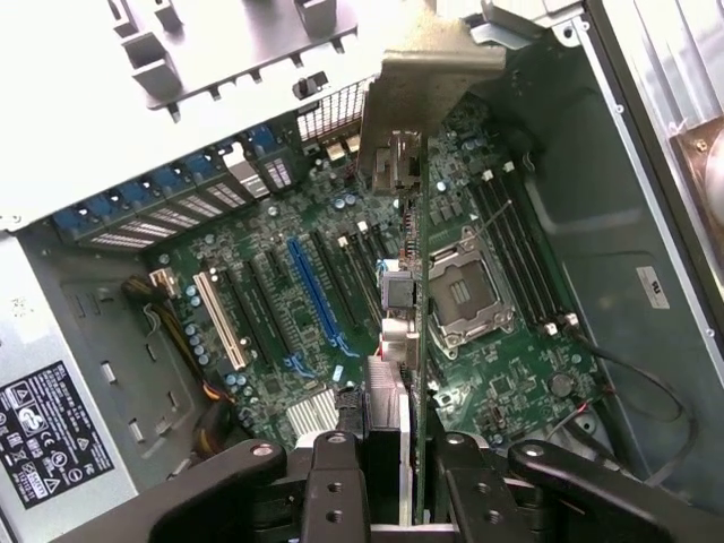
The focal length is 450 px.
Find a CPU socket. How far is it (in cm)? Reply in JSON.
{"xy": [468, 289], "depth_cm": 39.1}
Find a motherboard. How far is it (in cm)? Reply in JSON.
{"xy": [279, 306], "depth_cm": 38.3}
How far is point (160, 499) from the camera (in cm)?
8.2
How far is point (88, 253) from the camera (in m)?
0.294
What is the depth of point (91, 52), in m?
0.390
